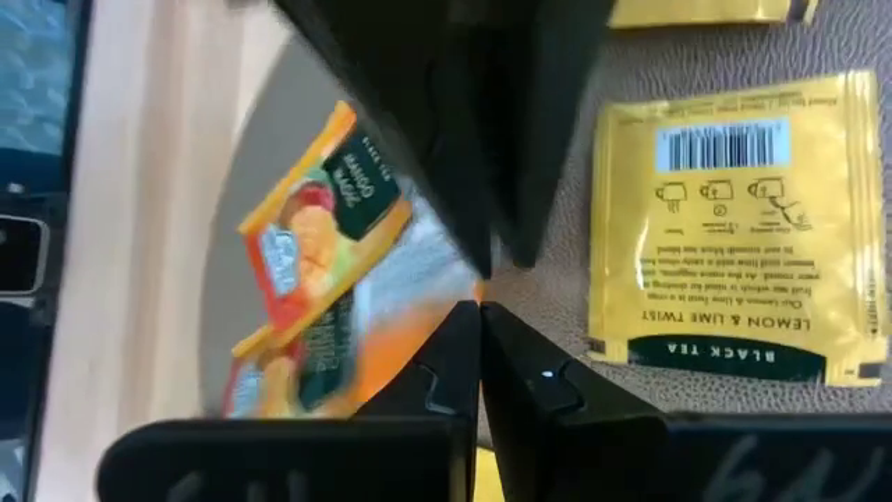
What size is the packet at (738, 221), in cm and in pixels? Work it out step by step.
Actual size: about 7.3 cm
Edge pixels: (738, 92), (738, 374)
Apparent size = 374 - 92 = 282 px
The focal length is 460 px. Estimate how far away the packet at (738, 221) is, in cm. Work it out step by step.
Depth = focal length * actual size / apparent size = 460 * 7.3 / 282 = 11.9 cm
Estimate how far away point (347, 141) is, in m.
0.17
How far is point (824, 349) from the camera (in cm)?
10.7
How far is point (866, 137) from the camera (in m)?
0.11
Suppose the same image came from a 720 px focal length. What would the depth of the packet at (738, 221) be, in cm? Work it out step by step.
Depth = focal length * actual size / apparent size = 720 * 7.3 / 282 = 18.6 cm
